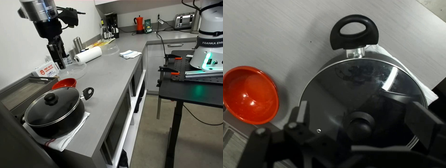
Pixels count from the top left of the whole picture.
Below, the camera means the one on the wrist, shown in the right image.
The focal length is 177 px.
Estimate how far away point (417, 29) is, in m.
0.387
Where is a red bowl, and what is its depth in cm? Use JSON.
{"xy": [249, 94], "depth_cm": 50.9}
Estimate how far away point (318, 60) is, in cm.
44.9
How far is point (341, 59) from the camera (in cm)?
32.0
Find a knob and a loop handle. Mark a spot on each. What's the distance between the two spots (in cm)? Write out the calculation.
Knob: pixel (359, 126), depth ≈ 30.5 cm
Loop handle: pixel (353, 41), depth ≈ 30.2 cm
Gap across the image ≈ 14.4 cm
Depth gap = 30.5 − 30.2 = 0.3 cm
Straight-line distance = √(gap across the image² + depth gap²) = √(14.4² + 0.3²) = 14.4 cm
